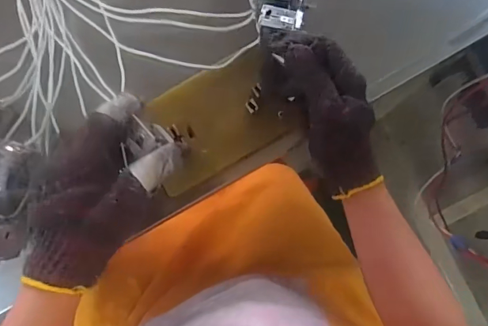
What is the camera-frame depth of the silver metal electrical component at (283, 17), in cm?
36.1
